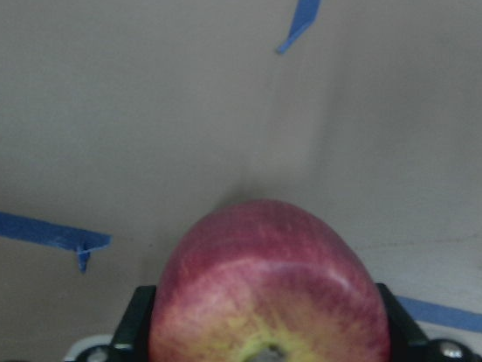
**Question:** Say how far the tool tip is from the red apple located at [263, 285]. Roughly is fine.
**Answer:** 2in.

